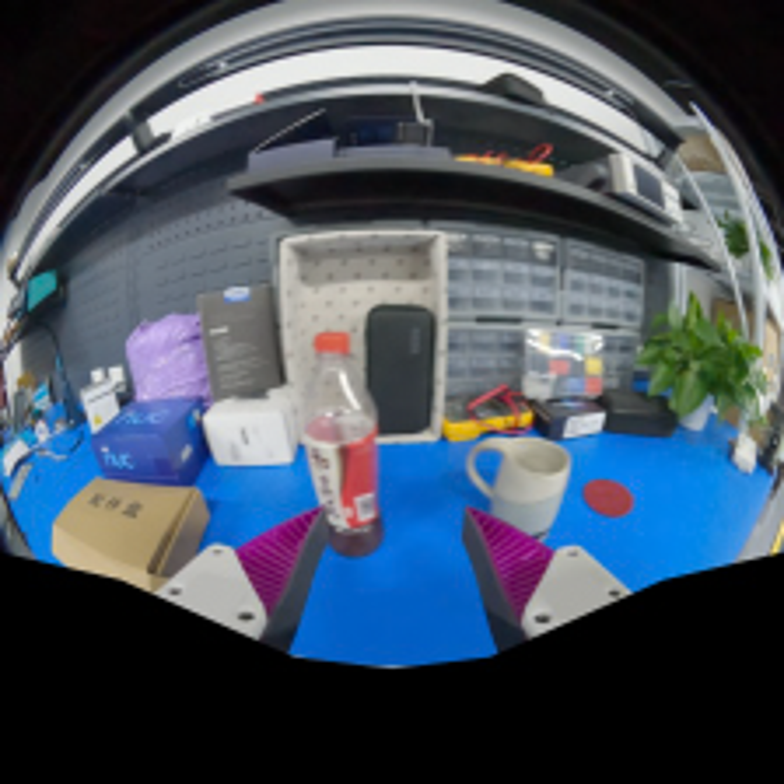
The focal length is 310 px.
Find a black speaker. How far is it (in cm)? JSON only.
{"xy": [400, 365], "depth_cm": 47.3}
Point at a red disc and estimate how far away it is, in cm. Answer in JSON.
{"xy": [610, 498], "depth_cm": 33.1}
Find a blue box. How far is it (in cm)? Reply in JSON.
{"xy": [152, 439], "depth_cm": 31.9}
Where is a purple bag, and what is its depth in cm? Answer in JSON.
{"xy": [169, 358], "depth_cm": 45.4}
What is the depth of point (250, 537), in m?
0.310
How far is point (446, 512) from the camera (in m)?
0.359
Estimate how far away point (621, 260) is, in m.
0.502
